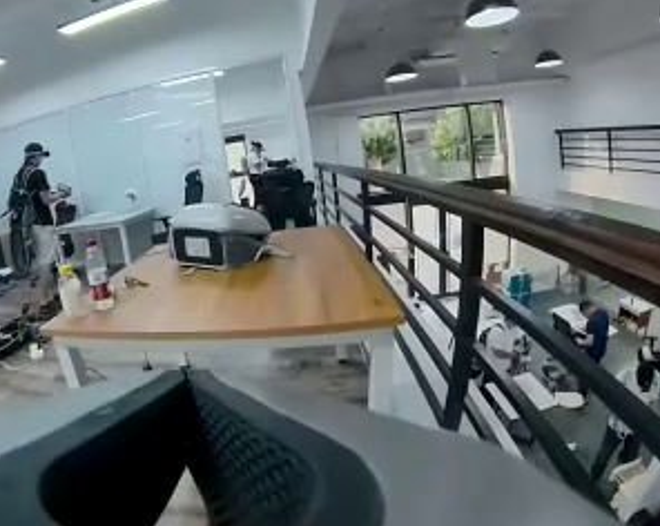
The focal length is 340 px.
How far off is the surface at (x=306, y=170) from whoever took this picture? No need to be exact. 4.1 m
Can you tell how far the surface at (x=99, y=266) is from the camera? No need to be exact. 0.9 m
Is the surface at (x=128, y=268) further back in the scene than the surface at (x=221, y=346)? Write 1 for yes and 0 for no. 1
